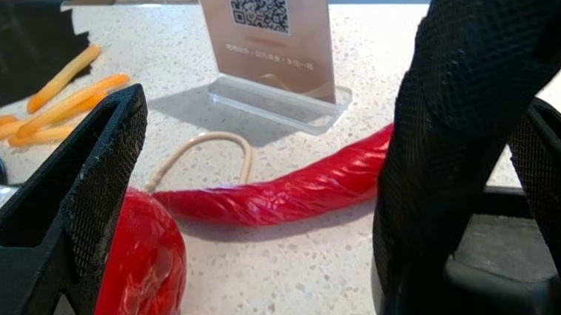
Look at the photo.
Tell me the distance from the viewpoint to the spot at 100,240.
~0.097 meters
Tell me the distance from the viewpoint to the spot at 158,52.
~0.419 meters
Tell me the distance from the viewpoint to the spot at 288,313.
~0.220 meters
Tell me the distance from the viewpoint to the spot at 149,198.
~0.198 meters
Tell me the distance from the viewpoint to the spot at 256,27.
~0.309 meters
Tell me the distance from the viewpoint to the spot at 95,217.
~0.095 meters
